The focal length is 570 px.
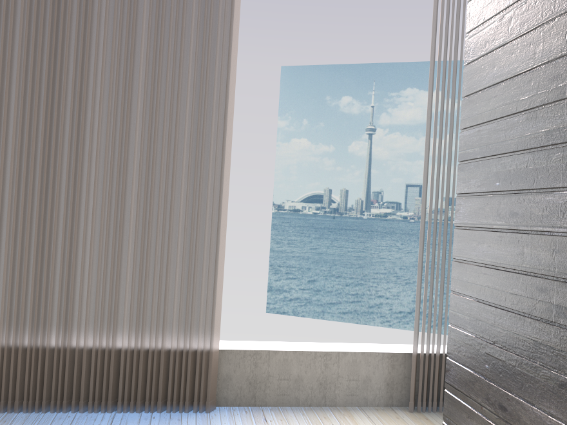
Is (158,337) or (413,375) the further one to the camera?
(413,375)

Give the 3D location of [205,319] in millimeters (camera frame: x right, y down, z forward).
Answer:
(-344, 470, 2526)

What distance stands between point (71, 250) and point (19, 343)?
17.3 inches

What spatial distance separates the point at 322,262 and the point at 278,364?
1192 inches

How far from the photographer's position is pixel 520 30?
1.84 metres

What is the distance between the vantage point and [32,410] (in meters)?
2.42

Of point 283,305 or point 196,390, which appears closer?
point 196,390

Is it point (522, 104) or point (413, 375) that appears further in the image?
point (413, 375)

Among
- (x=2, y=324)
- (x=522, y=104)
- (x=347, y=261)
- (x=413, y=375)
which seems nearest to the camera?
(x=522, y=104)

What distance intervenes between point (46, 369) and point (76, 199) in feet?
2.36

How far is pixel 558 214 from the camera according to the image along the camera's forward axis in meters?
1.59

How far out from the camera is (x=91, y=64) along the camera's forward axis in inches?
96.9

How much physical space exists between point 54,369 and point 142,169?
92 centimetres

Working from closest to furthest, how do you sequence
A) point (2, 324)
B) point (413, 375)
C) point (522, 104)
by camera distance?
point (522, 104)
point (2, 324)
point (413, 375)

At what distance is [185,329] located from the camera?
2.51 m

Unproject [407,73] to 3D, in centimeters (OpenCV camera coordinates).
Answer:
(684, -766, 3136)

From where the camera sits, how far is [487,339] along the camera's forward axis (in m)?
1.94

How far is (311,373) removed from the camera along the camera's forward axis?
106 inches

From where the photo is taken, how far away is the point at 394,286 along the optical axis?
3128 cm

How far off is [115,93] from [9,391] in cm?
132

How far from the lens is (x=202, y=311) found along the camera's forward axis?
8.27ft

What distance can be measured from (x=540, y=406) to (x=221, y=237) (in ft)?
4.72

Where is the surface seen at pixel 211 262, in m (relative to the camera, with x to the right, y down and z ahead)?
(-0.32, 0.22, 2.53)
